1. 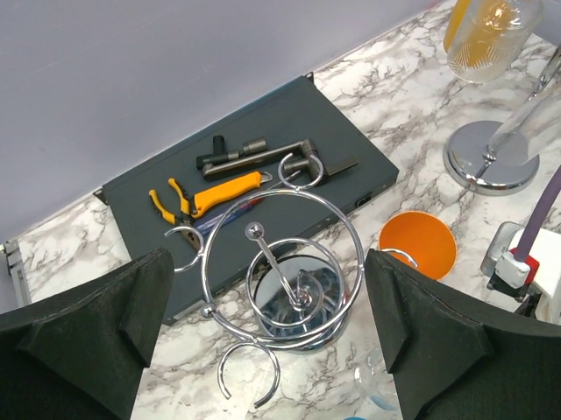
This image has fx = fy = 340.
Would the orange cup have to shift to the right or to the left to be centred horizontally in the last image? left
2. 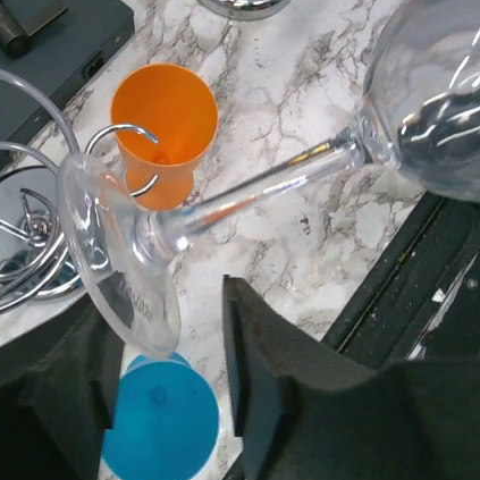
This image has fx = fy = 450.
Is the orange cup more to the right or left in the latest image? left
